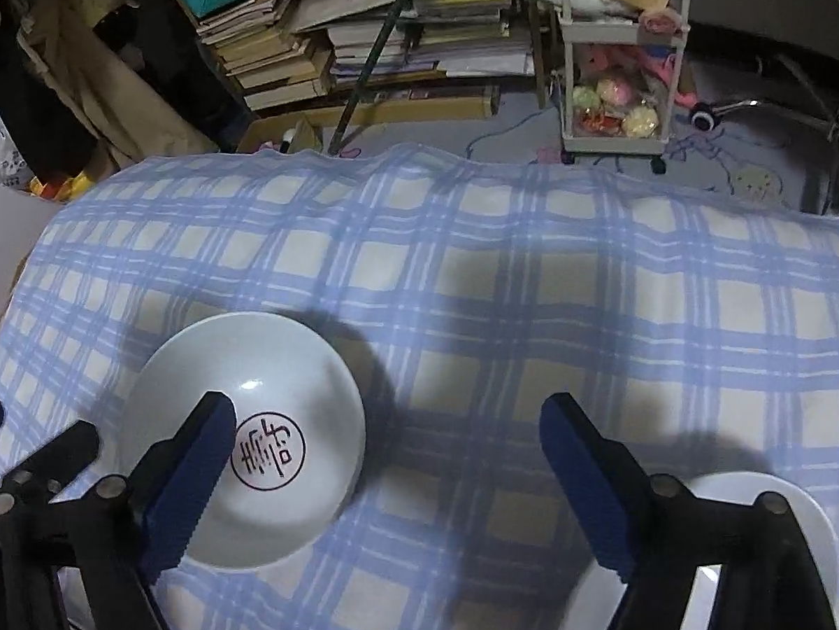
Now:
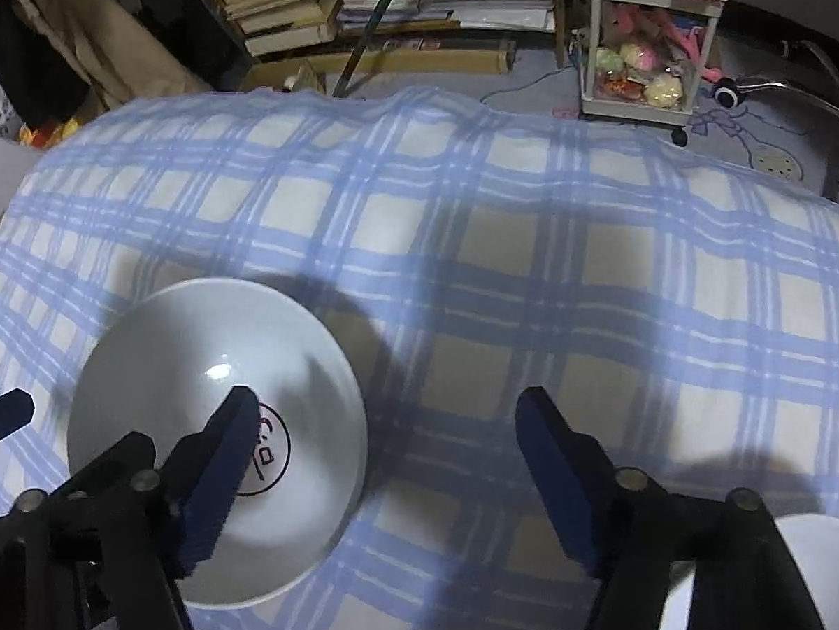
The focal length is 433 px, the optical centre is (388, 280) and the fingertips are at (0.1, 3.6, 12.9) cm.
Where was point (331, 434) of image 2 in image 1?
[338, 433]
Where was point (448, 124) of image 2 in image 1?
[427, 180]
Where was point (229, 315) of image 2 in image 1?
[253, 343]
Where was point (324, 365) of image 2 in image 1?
[333, 380]
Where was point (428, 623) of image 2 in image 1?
[425, 588]
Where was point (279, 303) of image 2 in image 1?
[296, 331]
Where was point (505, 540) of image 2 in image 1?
[486, 511]
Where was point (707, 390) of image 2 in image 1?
[650, 383]
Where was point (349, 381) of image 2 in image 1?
[353, 393]
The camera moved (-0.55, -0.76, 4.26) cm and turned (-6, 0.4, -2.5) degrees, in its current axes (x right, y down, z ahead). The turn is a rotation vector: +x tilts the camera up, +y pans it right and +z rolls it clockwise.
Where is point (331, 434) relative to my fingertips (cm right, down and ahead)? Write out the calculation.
Same point in image 1: (338, 433)
Lens distortion: small
With the camera's turn undone = (338, 433) rotated by (6, -0.4, 2.5) degrees = (331, 381)
Disparity in y = 381 - 434 = -53 px
Pixels from centre = 381 - 280 = 101 px
Depth = (focal length * move down - pixels from centre * move ahead) / disparity = (433 * (-0.76) - 101 * 4.26) / (-53) = (-329.08 - 430.26) / (-53) = -759.34 / (-53) = 14.3 cm
Right of the camera ≈ -2.0 cm
Down from the camera ≈ 5.3 cm
Offset = (right, down, depth) - fingertips = (-2.0, 5.3, 14.3) - (0.1, 3.6, 12.9) = (-2.1, 1.7, 1.4) cm
Would the fingertips close on that exact spot? no
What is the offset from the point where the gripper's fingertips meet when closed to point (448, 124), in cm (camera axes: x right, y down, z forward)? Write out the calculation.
Same point in image 1: (427, 180)
Lens distortion: too large to triangulate
Depth ≈ 21.7 cm
Right of the camera ≈ 3.2 cm
Down from the camera ≈ -8.2 cm
Offset = (right, down, depth) - fingertips = (3.2, -8.2, 21.7) - (0.1, 3.6, 12.9) = (3.1, -11.8, 8.8) cm
Would the fingertips close on that exact spot? no
